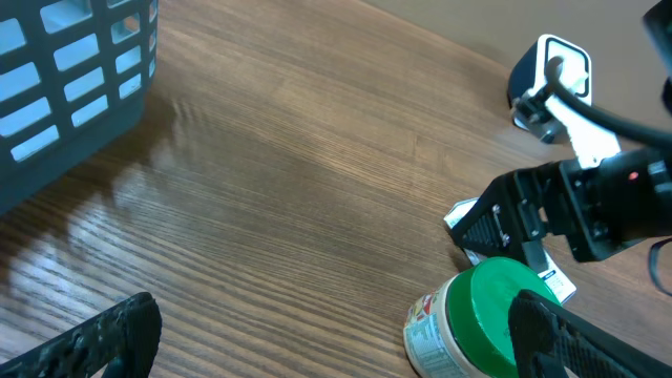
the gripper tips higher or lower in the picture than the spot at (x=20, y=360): Higher.
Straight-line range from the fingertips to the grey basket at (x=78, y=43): 0.19 meters.
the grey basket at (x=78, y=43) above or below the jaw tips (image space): Above.
